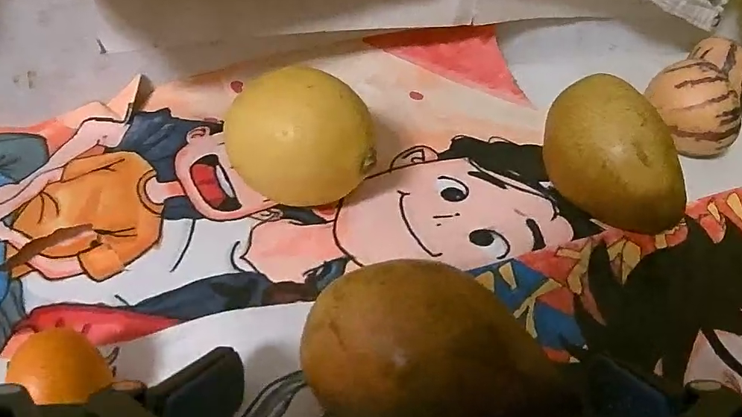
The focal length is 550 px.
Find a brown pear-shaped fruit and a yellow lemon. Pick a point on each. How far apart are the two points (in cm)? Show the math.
Brown pear-shaped fruit: pixel (416, 356), depth ≈ 12.6 cm
Yellow lemon: pixel (300, 137), depth ≈ 19.9 cm
Gap across the image ≈ 7.5 cm
Depth gap = 19.9 - 12.6 = 7.3 cm
Straight-line distance = √(gap across the image² + depth gap²) = √(7.5² + 7.3²) = 10.5 cm
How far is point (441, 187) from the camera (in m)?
0.243
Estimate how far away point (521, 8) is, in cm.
30.3
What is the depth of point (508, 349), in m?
0.133
